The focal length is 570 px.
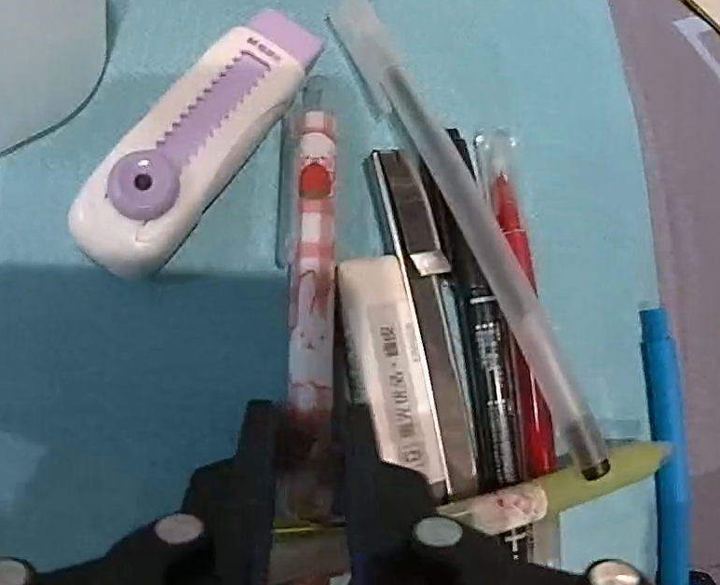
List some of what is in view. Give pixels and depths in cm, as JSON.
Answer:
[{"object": "purple-and-white correction tape", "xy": [189, 158], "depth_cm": 11.9}, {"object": "white eraser", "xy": [385, 349], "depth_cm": 12.9}]

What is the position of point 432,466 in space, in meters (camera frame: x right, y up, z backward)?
(0.017, -0.039, -0.125)

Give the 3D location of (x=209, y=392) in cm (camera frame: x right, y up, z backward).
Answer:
(-3.4, -2.3, -12.4)

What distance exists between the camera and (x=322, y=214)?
13.4 centimetres

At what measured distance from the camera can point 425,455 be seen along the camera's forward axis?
125 mm

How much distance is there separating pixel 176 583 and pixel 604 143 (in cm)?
18.7

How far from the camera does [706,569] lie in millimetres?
166

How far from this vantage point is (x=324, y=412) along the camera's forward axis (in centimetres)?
12.2

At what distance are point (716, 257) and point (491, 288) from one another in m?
0.126

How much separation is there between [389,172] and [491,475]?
3.17 inches

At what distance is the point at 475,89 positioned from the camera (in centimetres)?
17.0

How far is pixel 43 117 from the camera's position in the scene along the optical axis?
0.381 ft

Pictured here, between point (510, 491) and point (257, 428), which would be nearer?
point (257, 428)

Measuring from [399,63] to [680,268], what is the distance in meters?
0.125

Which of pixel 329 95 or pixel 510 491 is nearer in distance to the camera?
pixel 510 491

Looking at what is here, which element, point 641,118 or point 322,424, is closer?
point 322,424

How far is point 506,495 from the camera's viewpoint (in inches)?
4.92

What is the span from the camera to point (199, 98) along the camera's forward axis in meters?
0.122
